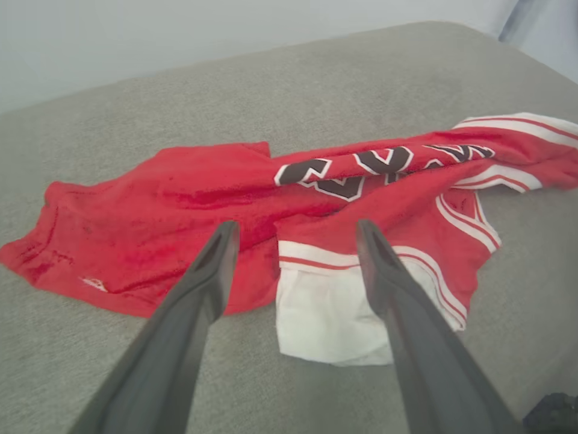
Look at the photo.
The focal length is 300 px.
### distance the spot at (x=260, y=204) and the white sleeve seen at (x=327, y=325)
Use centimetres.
Best guess: 9.4cm.

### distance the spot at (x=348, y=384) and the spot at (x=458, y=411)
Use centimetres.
Best guess: 15.9cm.

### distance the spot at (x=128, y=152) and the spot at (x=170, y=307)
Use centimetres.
Best guess: 26.5cm.

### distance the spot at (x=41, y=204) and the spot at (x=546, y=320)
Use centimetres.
Best guess: 42.3cm.

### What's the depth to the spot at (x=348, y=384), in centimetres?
Approximately 19.1cm.

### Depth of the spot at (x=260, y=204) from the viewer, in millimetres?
Roughly 214mm.

